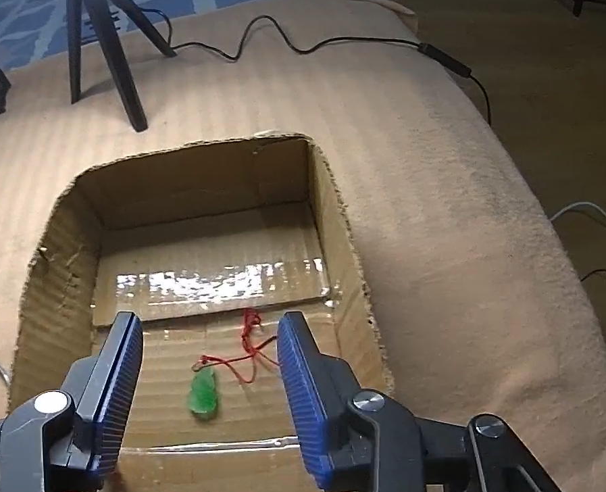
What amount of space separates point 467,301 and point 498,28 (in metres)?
1.204

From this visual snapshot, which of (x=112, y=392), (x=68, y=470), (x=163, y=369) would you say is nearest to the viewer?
(x=68, y=470)

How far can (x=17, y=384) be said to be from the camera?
16.6cm

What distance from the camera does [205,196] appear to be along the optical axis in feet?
0.903

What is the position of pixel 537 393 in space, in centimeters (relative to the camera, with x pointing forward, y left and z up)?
(21.7, -15.0, -9.1)

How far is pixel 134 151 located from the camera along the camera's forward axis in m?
0.346

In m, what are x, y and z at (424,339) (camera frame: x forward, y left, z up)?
(0.242, -0.075, -0.056)

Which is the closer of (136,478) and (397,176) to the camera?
(136,478)

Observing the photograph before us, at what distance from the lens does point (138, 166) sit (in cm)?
24.7

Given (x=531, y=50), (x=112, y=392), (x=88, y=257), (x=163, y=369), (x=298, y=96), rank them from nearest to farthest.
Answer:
1. (x=112, y=392)
2. (x=163, y=369)
3. (x=88, y=257)
4. (x=298, y=96)
5. (x=531, y=50)

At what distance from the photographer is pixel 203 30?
0.462 meters

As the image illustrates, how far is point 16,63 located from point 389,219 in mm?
614

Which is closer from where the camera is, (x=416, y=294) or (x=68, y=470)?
(x=68, y=470)

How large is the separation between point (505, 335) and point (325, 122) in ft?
0.741

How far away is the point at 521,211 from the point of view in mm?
295

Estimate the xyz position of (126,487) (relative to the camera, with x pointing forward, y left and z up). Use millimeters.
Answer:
(187, 89, -137)

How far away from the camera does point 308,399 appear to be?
0.088 m

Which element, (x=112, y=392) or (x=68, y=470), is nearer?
(x=68, y=470)

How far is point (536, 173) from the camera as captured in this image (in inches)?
29.43

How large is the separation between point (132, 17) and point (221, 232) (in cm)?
27.7

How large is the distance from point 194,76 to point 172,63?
4.9cm

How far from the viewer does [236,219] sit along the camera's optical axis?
11.17 inches

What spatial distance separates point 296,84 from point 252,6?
0.676ft
